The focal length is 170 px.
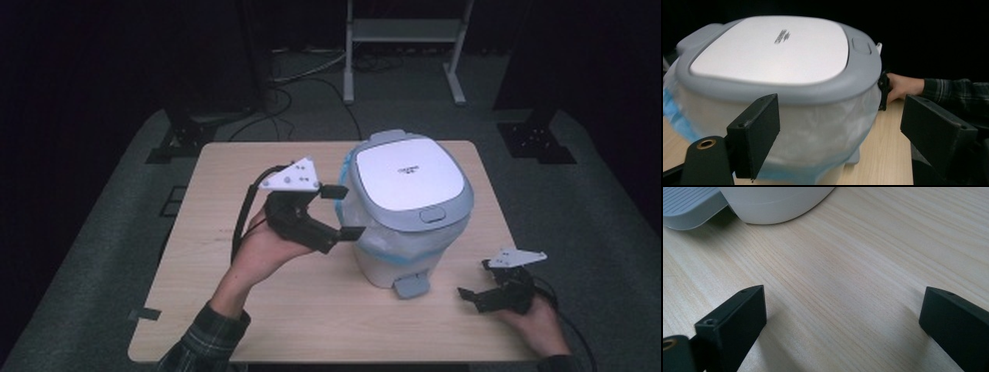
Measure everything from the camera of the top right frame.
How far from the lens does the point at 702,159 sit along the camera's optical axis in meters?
0.053

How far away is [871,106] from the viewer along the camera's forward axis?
0.551 feet

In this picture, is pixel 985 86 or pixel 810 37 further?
pixel 985 86

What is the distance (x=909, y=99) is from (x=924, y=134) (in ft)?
0.068

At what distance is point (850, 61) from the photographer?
0.552ft

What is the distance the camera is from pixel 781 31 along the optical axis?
209 millimetres

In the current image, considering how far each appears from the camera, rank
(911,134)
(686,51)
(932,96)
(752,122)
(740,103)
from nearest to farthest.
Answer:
1. (752,122)
2. (911,134)
3. (740,103)
4. (686,51)
5. (932,96)

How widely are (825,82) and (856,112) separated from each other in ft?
0.131

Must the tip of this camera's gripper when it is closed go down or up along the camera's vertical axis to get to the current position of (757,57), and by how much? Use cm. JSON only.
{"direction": "up", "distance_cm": 4.2}

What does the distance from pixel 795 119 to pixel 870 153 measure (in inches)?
10.97

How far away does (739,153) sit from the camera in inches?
2.58

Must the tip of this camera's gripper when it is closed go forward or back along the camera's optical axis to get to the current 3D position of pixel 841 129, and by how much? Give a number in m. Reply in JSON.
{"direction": "forward", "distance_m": 0.035}

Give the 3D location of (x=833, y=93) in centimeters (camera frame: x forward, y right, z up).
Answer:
(13.8, 0.6, -0.1)

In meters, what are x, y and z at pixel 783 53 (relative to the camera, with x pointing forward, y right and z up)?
(0.173, -0.044, 0.041)

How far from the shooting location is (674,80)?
0.164 meters

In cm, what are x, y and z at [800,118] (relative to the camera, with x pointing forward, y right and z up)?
(14.1, -2.2, -2.2)

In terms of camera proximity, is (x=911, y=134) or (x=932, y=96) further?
(x=932, y=96)

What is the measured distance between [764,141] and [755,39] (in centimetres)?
14.9

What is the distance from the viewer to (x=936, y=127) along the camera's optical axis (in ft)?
0.249

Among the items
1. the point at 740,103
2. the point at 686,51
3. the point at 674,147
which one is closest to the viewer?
the point at 740,103

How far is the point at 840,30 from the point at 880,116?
29.4 centimetres

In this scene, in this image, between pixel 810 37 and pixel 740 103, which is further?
pixel 810 37

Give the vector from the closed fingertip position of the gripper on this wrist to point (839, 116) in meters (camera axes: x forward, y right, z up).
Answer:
(0.030, 0.002, -0.013)

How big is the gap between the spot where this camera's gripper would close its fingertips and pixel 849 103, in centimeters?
3.2

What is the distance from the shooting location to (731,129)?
0.063 m

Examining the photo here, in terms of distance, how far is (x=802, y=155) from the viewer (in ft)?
0.489
